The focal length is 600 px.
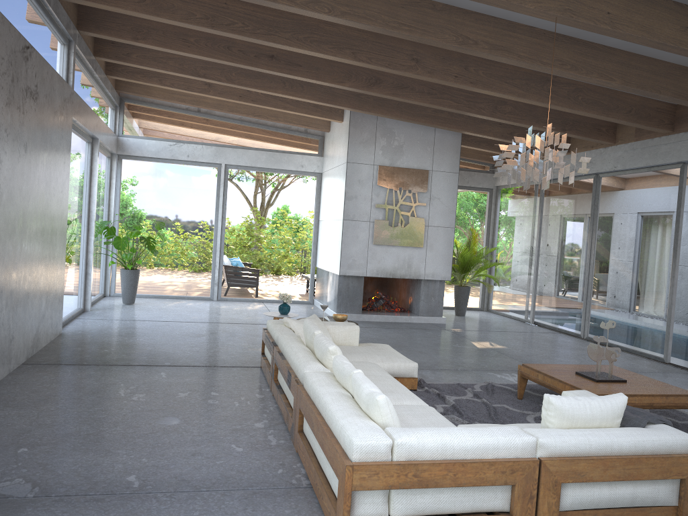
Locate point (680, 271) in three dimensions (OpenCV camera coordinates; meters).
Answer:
(7.50, 0.29, 13.27)

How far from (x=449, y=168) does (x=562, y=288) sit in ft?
9.60

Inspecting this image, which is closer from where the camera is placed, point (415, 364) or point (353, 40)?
point (415, 364)

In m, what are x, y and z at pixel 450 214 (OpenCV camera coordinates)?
(1.88, -0.77, 10.53)

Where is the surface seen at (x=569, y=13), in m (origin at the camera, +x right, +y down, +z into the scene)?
(1.89, -2.05, 4.99)

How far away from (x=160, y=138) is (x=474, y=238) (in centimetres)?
651

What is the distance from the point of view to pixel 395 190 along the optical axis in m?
10.2

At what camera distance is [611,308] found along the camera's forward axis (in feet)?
30.6

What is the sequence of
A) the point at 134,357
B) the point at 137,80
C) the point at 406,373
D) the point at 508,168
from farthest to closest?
the point at 137,80 > the point at 134,357 > the point at 406,373 > the point at 508,168

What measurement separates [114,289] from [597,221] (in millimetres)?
8719

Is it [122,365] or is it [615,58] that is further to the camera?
[615,58]

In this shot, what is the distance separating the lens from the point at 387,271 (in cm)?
1031

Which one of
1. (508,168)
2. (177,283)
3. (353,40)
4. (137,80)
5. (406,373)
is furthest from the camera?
(177,283)

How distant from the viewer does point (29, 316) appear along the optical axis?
5949mm

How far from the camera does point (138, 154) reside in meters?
11.2

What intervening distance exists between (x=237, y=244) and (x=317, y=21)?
582 centimetres

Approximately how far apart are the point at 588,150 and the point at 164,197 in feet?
25.2

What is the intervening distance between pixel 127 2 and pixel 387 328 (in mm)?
5914

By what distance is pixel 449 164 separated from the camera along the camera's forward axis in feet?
34.4

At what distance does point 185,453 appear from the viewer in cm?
379

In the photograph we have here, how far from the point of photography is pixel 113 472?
343 cm

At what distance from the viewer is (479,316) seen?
12.1 metres

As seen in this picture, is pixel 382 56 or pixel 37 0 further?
pixel 382 56
